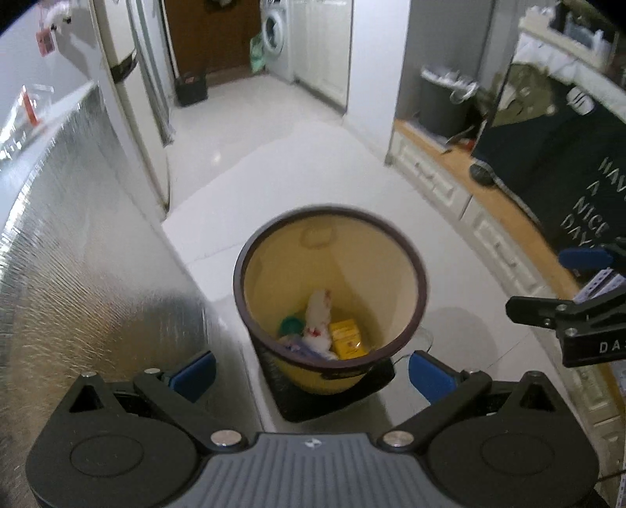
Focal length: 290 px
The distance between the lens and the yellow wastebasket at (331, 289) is 58.1 centimeters.
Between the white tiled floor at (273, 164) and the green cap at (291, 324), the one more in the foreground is the green cap.
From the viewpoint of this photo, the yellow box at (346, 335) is 56.7 centimeters away.
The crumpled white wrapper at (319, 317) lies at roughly 57.4 centimeters from the camera.
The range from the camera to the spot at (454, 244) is 107.2 centimeters.
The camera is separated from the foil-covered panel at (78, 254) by 17.6 centimeters.
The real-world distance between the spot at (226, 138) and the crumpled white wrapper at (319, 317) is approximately 141.7 centimeters.
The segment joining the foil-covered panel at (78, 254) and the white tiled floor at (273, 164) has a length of 130.1 centimeters.
